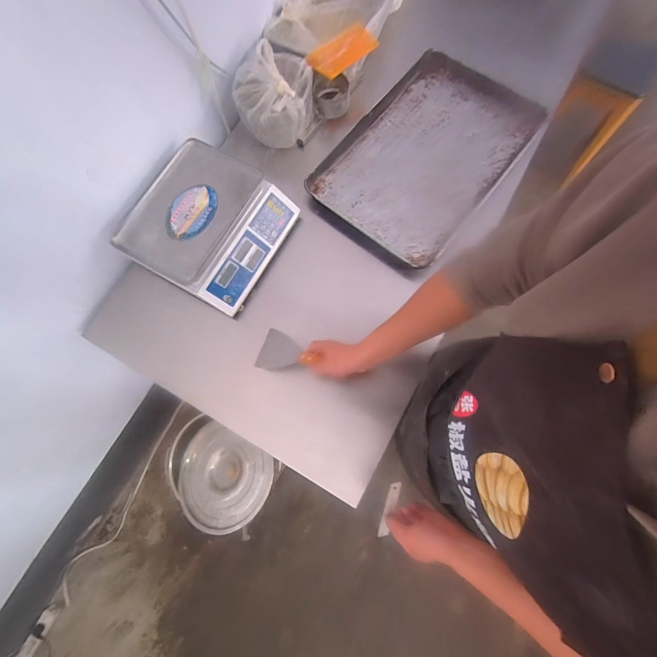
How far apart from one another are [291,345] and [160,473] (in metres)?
1.193

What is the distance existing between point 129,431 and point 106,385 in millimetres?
371

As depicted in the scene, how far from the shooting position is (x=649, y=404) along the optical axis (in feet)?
0.634

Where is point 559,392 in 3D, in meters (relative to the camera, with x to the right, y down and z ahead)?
(0.194, 0.054, 0.262)

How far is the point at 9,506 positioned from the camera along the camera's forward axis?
1.105 m

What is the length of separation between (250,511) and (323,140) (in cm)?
120.0

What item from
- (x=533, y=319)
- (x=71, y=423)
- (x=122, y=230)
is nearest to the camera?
(x=533, y=319)

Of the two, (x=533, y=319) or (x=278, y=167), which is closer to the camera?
(x=533, y=319)

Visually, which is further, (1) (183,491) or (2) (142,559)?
(2) (142,559)

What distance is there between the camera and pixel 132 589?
1.364 meters

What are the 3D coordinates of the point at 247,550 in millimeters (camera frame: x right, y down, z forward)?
(-361, 984, 1377)

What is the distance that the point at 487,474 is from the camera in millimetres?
344

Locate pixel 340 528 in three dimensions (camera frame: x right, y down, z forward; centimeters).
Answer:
(5.3, 90.4, 139.9)

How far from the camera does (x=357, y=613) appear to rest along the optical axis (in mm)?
1324

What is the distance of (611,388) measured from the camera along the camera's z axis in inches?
8.47

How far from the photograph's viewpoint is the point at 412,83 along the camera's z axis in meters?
0.931

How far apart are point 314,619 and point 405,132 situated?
188.1 centimetres

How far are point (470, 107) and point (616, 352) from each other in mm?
986

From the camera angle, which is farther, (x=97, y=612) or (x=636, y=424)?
(x=97, y=612)

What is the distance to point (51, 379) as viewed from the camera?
0.999m

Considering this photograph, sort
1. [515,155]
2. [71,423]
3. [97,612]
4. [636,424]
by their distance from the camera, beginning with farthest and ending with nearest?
[97,612]
[71,423]
[515,155]
[636,424]

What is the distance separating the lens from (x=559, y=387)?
26.1 centimetres

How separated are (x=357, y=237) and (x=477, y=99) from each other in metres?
0.572
